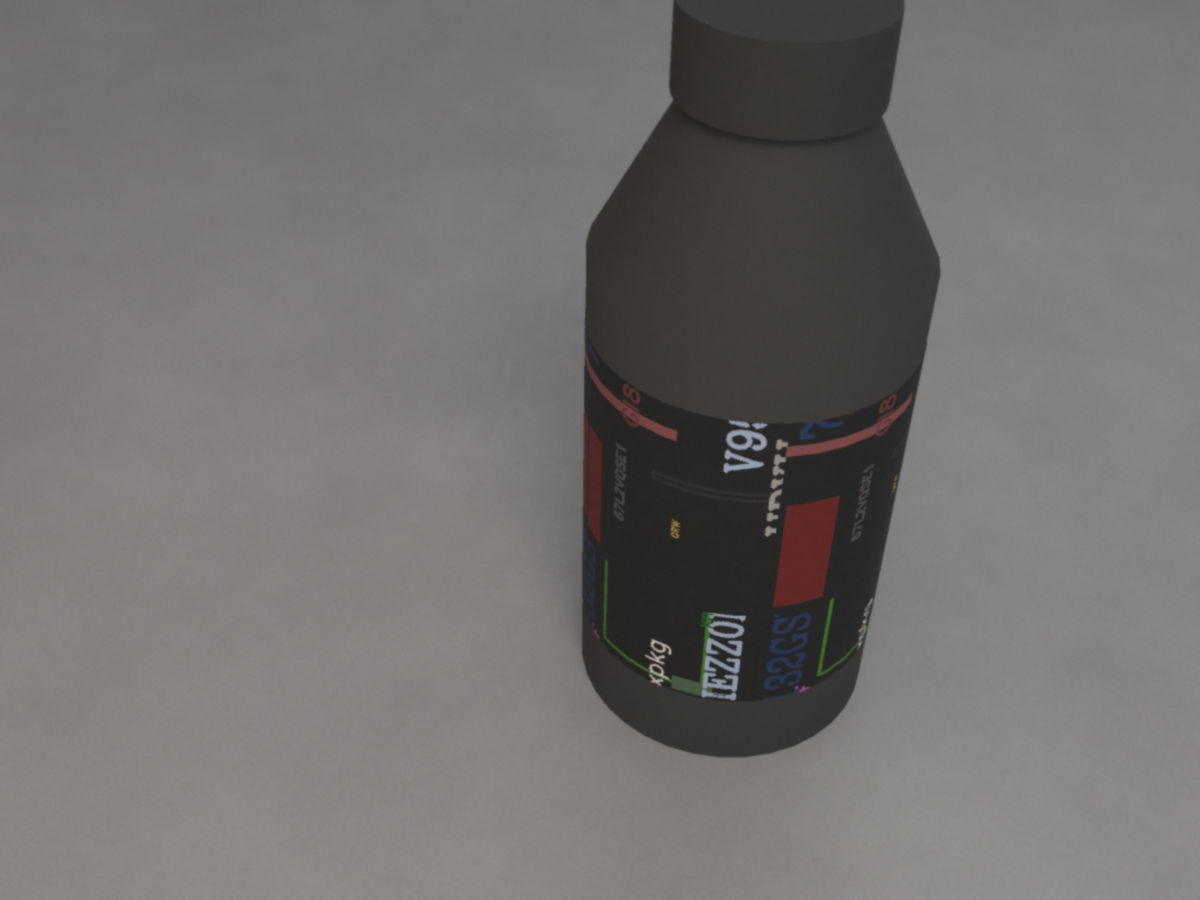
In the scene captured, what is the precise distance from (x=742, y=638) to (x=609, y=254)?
66 millimetres

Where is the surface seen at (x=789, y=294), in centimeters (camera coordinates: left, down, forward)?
(-2.5, -2.1, 18.0)

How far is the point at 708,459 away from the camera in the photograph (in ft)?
0.639

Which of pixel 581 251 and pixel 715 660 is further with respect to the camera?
pixel 581 251

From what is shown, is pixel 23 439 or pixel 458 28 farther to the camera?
pixel 458 28

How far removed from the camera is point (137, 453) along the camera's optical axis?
0.297 meters

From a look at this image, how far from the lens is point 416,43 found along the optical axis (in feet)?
1.541

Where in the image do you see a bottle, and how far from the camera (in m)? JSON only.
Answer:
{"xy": [750, 377], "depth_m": 0.184}

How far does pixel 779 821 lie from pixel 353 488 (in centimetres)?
11.7

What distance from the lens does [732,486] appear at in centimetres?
19.7

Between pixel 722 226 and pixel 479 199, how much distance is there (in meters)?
0.217

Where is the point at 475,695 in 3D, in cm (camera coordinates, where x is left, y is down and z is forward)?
(2.3, 4.4, 24.6)

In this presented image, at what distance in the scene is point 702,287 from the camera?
7.16 inches

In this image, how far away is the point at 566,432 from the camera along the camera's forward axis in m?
0.305

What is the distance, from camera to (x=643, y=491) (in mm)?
205

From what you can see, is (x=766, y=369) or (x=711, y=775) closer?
(x=766, y=369)

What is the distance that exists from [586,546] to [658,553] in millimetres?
24

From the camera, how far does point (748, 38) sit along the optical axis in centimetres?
16.7
